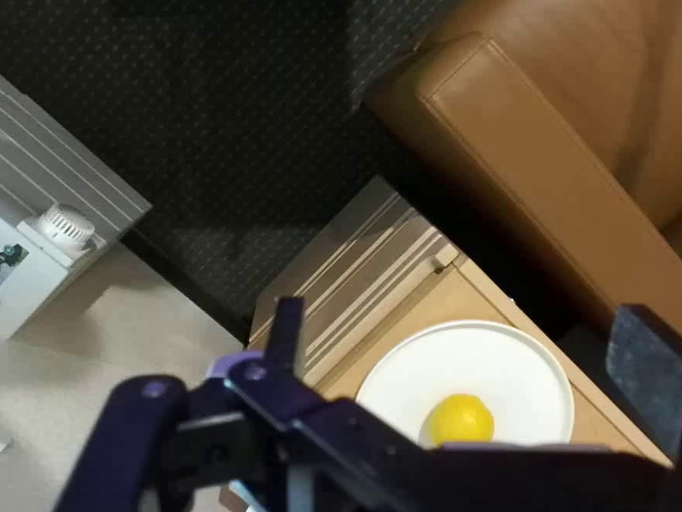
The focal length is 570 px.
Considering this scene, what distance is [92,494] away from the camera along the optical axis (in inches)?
3.29

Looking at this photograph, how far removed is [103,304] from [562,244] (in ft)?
2.56

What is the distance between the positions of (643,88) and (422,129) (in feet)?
1.38

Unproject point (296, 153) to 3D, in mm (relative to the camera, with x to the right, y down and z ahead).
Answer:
(-103, -236, 1311)

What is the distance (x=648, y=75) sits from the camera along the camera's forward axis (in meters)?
0.90

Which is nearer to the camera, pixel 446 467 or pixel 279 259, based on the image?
pixel 446 467

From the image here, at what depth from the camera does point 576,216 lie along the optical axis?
0.64 metres

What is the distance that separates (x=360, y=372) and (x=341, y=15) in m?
0.88

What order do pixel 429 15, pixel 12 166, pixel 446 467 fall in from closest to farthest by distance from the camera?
pixel 446 467
pixel 12 166
pixel 429 15

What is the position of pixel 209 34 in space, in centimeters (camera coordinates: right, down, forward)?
(-28.4, -48.0, 123.3)

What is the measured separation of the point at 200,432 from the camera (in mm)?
111

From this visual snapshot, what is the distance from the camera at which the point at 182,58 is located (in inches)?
48.97

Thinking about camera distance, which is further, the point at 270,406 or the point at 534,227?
the point at 534,227

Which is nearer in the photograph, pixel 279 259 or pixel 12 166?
pixel 12 166

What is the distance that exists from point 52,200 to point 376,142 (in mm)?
708

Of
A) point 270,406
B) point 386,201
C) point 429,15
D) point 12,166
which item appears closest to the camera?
point 270,406

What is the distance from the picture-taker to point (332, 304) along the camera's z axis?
802 mm

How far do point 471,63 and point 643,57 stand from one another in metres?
0.45

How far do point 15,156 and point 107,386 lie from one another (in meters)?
0.37

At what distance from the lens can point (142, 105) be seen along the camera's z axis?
1266 millimetres

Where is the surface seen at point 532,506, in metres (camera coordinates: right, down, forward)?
(0.028, 0.037, 0.082)

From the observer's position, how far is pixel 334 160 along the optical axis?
131.9cm

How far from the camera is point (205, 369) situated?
1115mm
